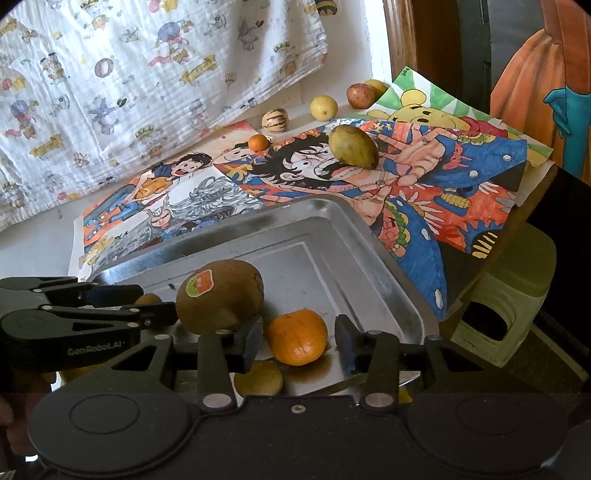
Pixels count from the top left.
Input: In a horizontally flipped print of this photo, which half, right or left, should you tell a friend to check for the drawings?
Output: Left
Input: Trimming the picture strip by strip from its top, does the mandarin located at [297, 336] survive longer than the green mango?
Output: Yes
Input: To find the mandarin located at [297, 336] in the image after spotting the drawings, should I look left or right?
Output: Left
Input: If two balls were rolled at equal speed straight from the camera, one to the mandarin located at [297, 336] and one to the green mango, which object would be hit first, the mandarin located at [297, 336] or the green mango?
Output: The mandarin
